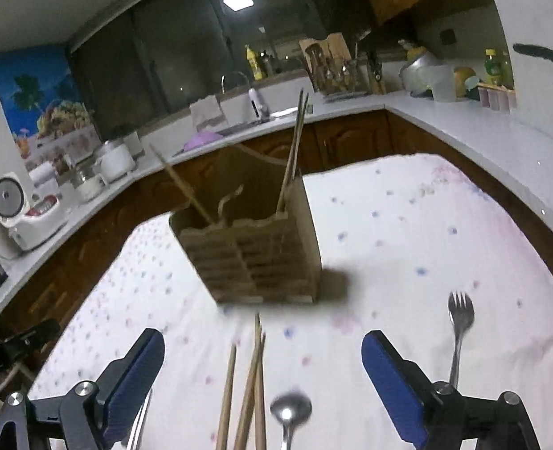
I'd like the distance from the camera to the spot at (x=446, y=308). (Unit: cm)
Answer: 24.0 centimetres.
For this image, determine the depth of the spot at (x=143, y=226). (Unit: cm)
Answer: 72.4 centimetres.
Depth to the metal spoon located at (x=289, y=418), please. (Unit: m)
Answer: 0.194 metres.
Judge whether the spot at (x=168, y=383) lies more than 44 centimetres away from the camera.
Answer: No.
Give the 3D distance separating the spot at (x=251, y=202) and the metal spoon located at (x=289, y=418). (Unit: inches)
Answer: 9.5 inches.
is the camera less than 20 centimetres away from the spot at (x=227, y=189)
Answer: No.
